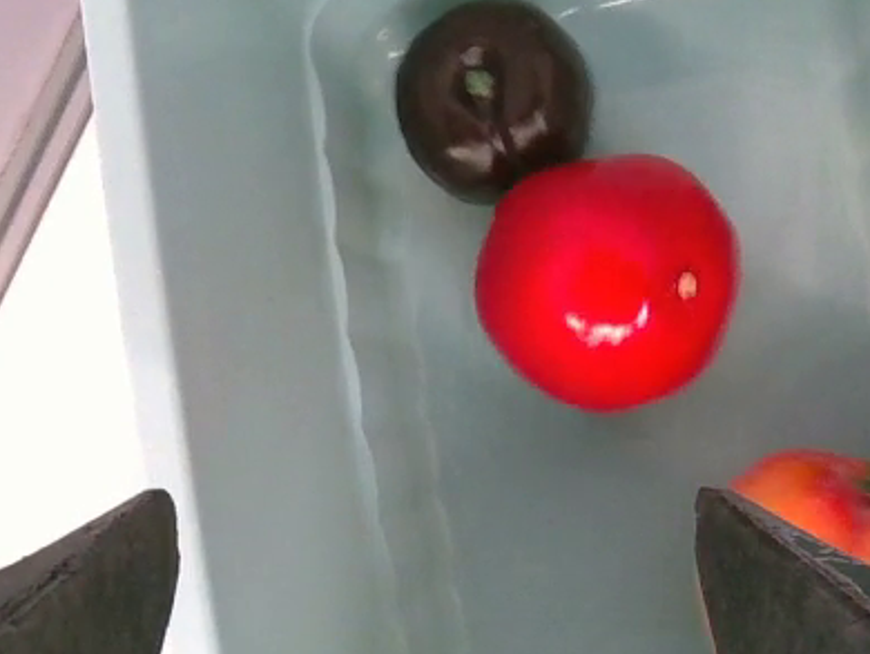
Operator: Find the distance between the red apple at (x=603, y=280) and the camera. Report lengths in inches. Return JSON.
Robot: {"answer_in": 9.1}
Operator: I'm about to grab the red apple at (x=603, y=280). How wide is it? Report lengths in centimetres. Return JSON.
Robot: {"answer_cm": 7.6}
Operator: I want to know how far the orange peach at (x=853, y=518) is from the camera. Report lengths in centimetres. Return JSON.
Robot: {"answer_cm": 22.9}
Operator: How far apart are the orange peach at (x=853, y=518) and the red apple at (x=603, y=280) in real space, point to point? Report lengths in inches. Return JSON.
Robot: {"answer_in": 3.6}
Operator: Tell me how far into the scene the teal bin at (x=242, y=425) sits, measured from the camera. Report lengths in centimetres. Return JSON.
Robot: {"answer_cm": 20.6}
